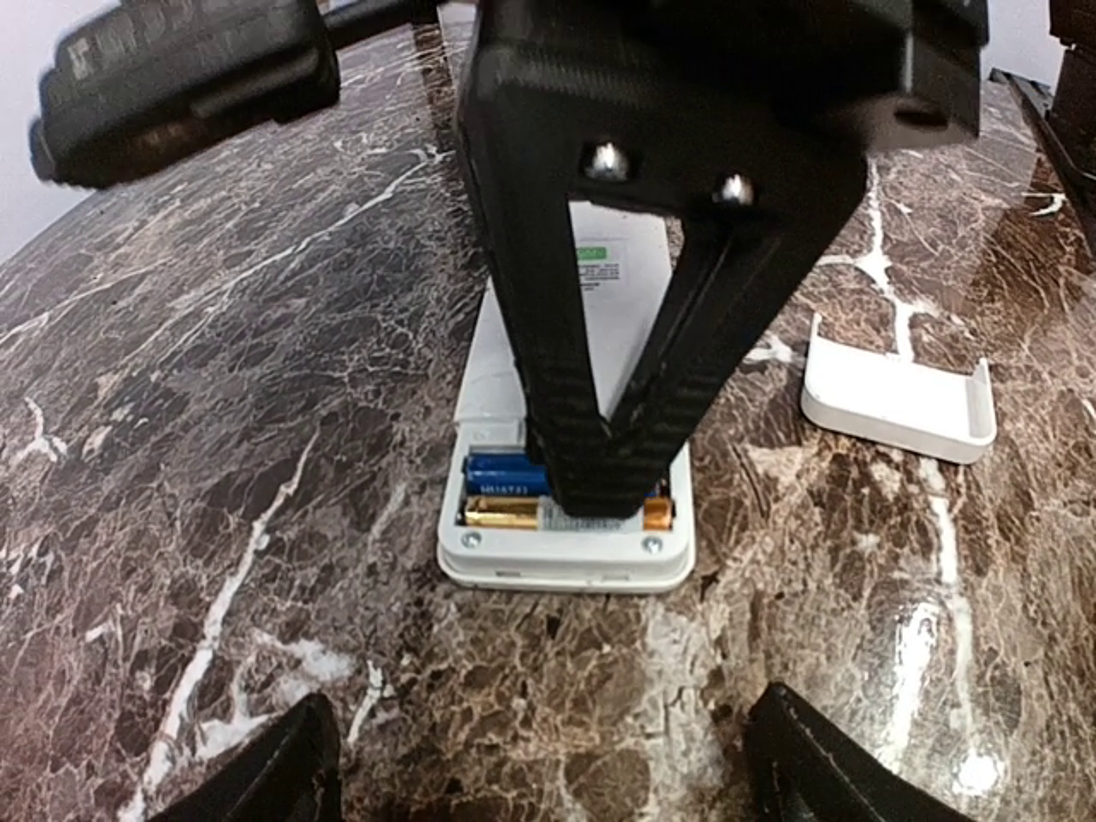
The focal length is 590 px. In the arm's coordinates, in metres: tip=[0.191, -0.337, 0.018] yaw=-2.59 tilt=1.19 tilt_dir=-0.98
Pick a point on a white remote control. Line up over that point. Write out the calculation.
White remote control: pixel (565, 562)
Spot straight below the gripper: (553, 736)
Gap right in the picture ≈ 0.004 m
Gap up in the picture ≈ 0.031 m
Picture right, in the arm's axes = (cos(yaw), sin(yaw)) = (cos(-2.59), sin(-2.59)) = (-0.852, -0.524)
Picture up, in the arm's axes = (-sin(yaw), cos(yaw)) = (0.524, -0.852)
Move = gap right × picture right + gap up × picture up = 0.004 × (-0.852, -0.524) + 0.031 × (0.524, -0.852) = (0.013, -0.029) m
New position = tip + move = (0.191, -0.337) + (0.013, -0.029) = (0.204, -0.366) m
Length of the move = √(0.013² + (-0.029)²) = 0.032 m
Lined up before the move (within 0.02 m)? 0.032 ≥ 0.02, so no
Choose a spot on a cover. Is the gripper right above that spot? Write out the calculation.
Cover: pixel (899, 401)
Spot straight below the gripper: (553, 736)
Gap right in the picture ≈ 0.097 m
Gap up in the picture ≈ 0.073 m
Picture right, in the arm's axes = (cos(yaw), sin(yaw)) = (cos(-2.59), sin(-2.59)) = (-0.852, -0.524)
Picture up, in the arm's axes = (-sin(yaw), cos(yaw)) = (0.524, -0.852)
Move = gap right × picture right + gap up × picture up = 0.097 × (-0.852, -0.524) + 0.073 × (0.524, -0.852) = (-0.044, -0.113) m
New position = tip + move = (0.191, -0.337) + (-0.044, -0.113) = (0.147, -0.450) m
Length of the move = √((-0.044)² + (-0.113)²) = 0.121 m
Lined up (within 0.02 m)? 0.121 ≥ 0.02, so no
